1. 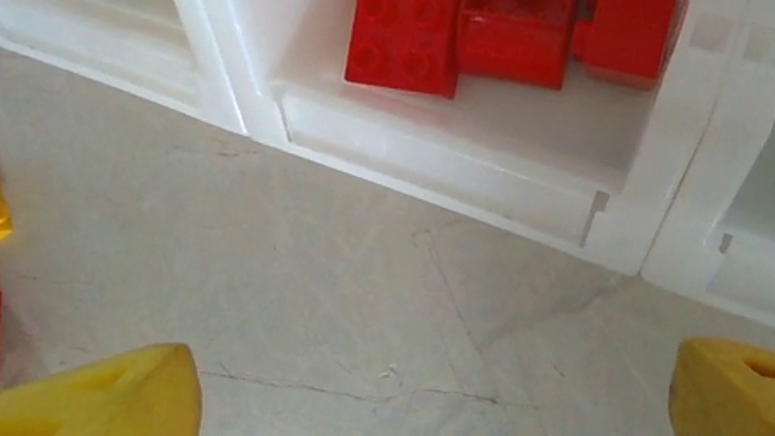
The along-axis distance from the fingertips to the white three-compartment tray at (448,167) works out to 87 mm.
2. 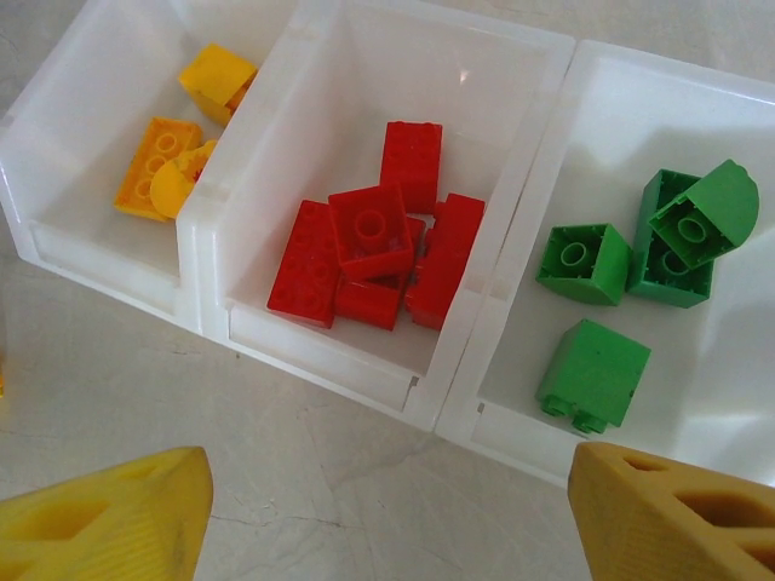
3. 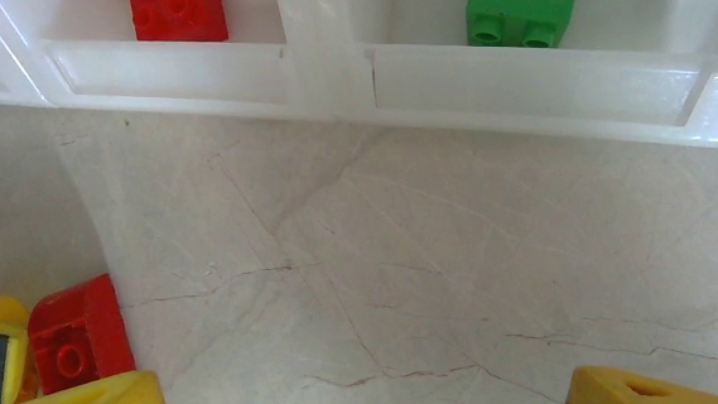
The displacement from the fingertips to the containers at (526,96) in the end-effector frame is 49 mm to the right, 38 mm up and 79 mm forward.
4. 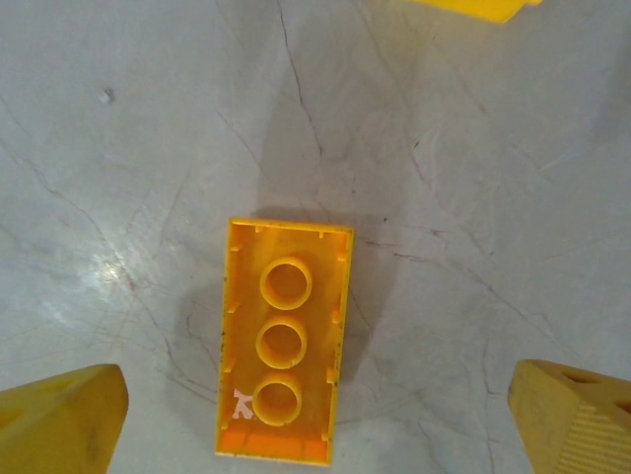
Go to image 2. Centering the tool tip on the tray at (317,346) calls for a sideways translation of 30 mm to the left.
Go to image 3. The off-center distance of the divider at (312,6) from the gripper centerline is 14 mm to the left.
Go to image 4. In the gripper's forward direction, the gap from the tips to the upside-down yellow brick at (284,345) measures 11 mm.
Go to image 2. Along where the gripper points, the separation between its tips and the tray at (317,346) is 111 mm.
